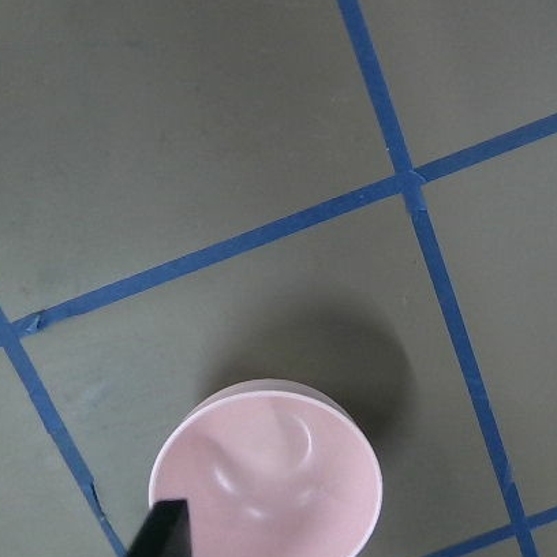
Quick one: fingertip distance to the bowl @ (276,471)? Answer in a sentence.
The Euclidean distance from the gripper fingertips to the bowl is 23.1 cm.
